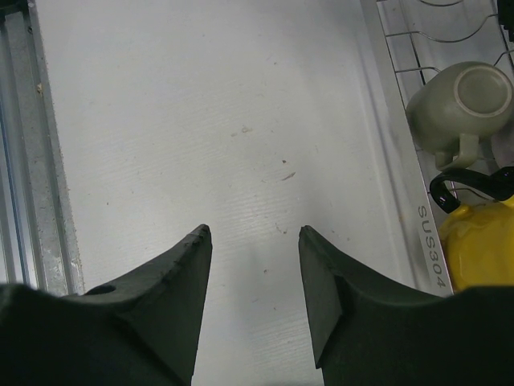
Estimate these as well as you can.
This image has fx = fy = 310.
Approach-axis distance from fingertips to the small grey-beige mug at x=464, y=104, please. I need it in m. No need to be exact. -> 0.11 metres.
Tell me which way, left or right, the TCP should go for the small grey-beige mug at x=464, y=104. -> Right.
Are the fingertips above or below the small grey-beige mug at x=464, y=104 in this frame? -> Below.
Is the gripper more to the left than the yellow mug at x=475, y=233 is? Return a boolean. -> True
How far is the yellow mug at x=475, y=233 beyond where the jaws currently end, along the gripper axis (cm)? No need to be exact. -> 3 centimetres.
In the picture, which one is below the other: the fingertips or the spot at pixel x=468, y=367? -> The spot at pixel x=468, y=367.
